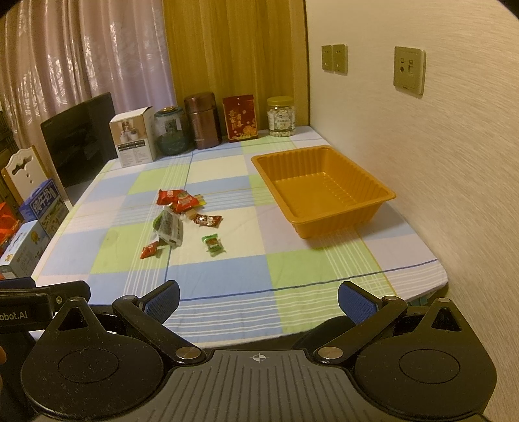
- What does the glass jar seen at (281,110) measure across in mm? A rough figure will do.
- About 96mm
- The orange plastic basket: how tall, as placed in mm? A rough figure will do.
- About 66mm
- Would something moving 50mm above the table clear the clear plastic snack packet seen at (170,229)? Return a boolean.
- True
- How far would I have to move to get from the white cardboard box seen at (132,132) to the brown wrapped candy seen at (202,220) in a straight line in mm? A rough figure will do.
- About 496mm
